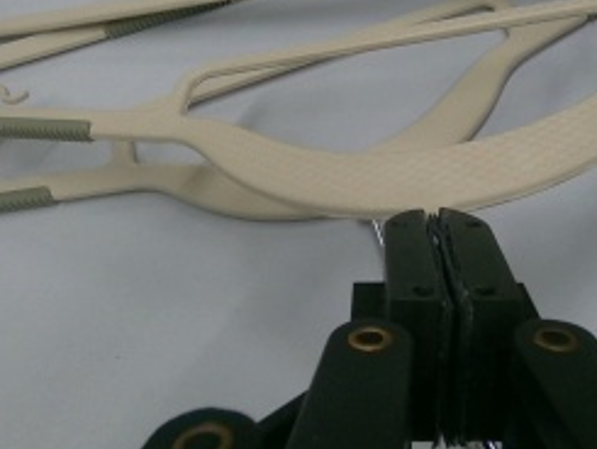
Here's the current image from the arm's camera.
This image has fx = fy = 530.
<question>Please tell me the depth of the spot at (164, 272) as seen from the camera.</question>
<answer>about 17.6cm</answer>
<question>Pick the nearer of the spot at (137, 325) and the spot at (378, 191).</question>
<answer>the spot at (378, 191)</answer>
<question>Give me the depth of the spot at (486, 267).</question>
<answer>about 8.2cm</answer>
